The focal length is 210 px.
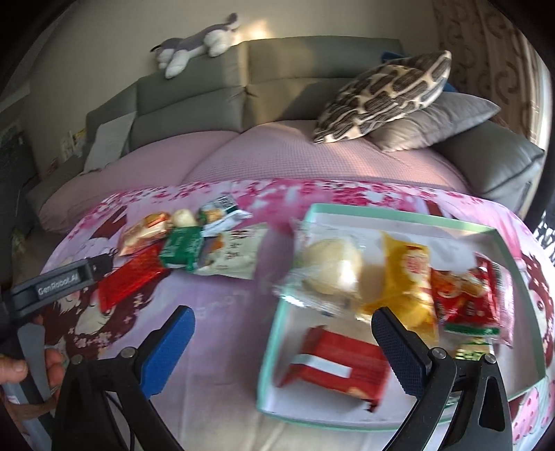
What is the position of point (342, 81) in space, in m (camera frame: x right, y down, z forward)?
(0.266, -0.710, 0.694)

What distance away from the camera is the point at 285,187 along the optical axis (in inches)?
13.71

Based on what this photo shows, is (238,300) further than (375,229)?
No

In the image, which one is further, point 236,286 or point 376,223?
point 376,223

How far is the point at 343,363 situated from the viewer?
12.5cm

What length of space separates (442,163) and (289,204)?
1.394 feet

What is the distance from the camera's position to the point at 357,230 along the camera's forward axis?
25.7cm

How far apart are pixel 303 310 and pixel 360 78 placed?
0.57 m

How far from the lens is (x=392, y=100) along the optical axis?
340mm

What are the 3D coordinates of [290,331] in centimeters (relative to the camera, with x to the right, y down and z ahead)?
(0.7, 7.4, 17.2)

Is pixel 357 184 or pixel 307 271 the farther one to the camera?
pixel 357 184

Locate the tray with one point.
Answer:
(500, 243)

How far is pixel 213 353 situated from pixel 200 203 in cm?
25.8

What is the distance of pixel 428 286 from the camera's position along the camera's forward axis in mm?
133

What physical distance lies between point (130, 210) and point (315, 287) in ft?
1.31

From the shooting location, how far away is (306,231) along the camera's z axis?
0.22 metres

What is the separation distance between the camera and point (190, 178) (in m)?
0.48

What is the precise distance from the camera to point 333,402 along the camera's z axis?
12.5 centimetres
